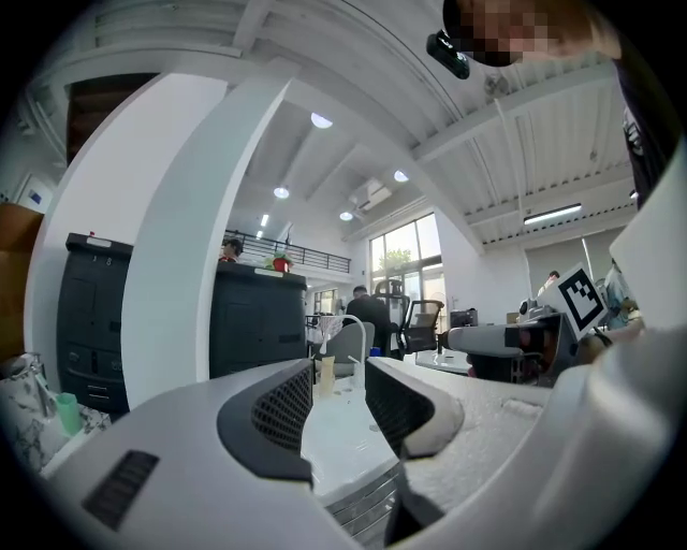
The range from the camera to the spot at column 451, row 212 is 225.8 cm.
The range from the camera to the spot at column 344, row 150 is 408.0 cm.
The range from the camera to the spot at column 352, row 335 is 99.3 cm.
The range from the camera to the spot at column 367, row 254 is 715.5 cm.
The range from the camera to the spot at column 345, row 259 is 775.4 cm.
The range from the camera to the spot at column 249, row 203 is 527.7 cm.
